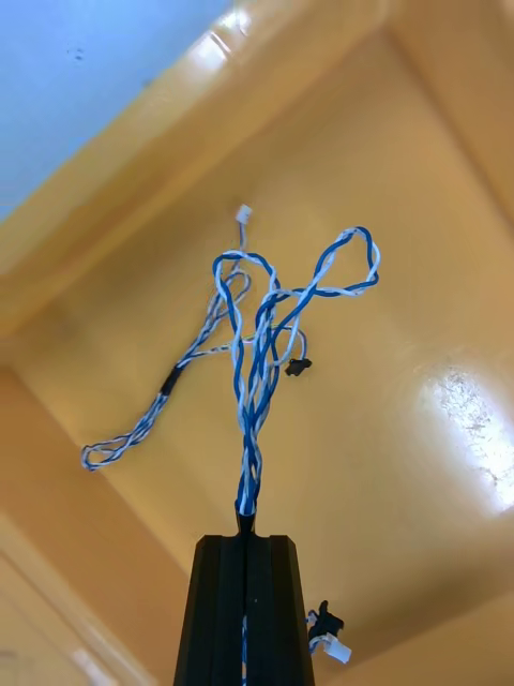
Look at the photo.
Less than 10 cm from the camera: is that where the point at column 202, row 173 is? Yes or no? no
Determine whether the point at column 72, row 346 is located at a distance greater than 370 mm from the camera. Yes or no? no
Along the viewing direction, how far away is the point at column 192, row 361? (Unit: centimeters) 23.7
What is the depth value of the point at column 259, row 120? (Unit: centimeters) 20.2
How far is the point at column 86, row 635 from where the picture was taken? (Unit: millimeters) 207
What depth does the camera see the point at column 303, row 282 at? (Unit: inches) 8.7
